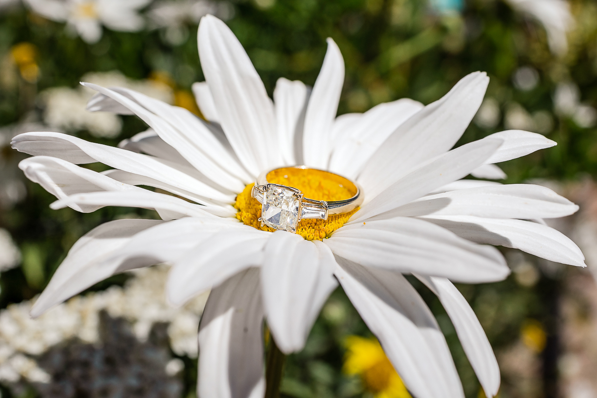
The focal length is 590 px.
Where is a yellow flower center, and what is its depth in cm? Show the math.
Pixel: (310, 191)
Edges: (235, 203), (356, 192)
Size in the image = sqrt((356 - 235)^2 + (203 - 192)^2) = 121 px
Actual size: about 2.5 cm
Depth = focal length * actual size / size in the image = 590 * 2.5 / 121 = 12.2 cm
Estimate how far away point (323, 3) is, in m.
0.203
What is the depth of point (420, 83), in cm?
23.1
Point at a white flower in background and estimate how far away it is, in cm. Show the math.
Pixel: (76, 99)
Edges: (44, 115), (170, 88)
Size in the image = sqrt((170 - 44)^2 + (115 - 88)^2) = 129 px
Actual size: about 4.2 cm
Depth = focal length * actual size / size in the image = 590 * 4.2 / 129 = 19.2 cm
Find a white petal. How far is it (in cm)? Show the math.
Pixel: (113, 160)
Edges: (15, 136), (232, 196)
Size in the image = sqrt((232 - 15)^2 + (196 - 136)^2) = 225 px
Actual size: about 3.8 cm
Depth = focal length * actual size / size in the image = 590 * 3.8 / 225 = 10.0 cm
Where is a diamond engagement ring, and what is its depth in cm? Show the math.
Pixel: (295, 201)
Edges: (253, 197), (363, 197)
Size in the image = 363 - 253 = 110 px
Actual size: about 2.0 cm
Depth = focal length * actual size / size in the image = 590 * 2.0 / 110 = 10.7 cm
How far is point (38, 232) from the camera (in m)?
0.190
